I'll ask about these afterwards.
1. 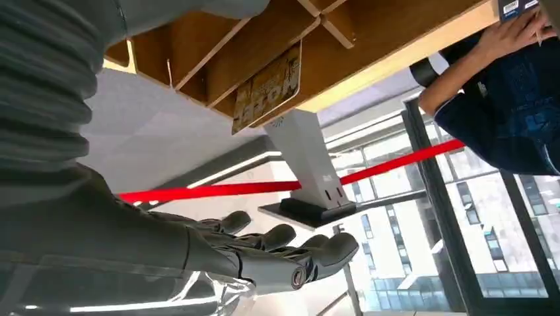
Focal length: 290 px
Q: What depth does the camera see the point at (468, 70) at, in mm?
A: 711 mm
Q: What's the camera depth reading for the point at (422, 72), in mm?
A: 724 mm
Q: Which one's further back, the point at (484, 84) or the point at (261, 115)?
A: The point at (484, 84)
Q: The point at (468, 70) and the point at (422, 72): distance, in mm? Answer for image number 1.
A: 110 mm
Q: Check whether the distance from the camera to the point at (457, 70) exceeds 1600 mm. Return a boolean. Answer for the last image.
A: False
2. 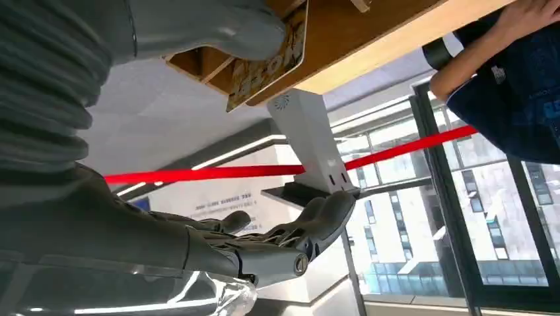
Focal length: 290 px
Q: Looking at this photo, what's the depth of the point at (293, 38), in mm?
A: 131 mm
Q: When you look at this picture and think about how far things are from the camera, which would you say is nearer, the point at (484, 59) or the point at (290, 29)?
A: The point at (290, 29)
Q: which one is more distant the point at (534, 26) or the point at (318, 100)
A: The point at (318, 100)
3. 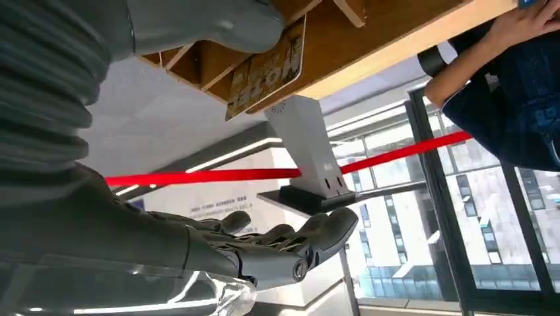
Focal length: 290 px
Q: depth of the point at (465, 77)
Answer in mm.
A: 720 mm
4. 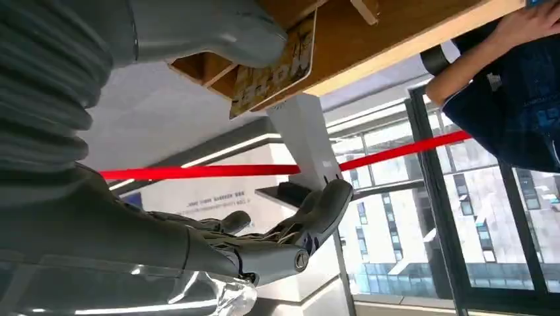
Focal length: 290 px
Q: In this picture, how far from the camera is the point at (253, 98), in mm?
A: 142 mm
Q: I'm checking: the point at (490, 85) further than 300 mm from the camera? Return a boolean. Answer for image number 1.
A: True
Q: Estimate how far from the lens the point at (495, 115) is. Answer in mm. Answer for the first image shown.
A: 730 mm
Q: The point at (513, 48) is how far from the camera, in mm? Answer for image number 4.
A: 675 mm
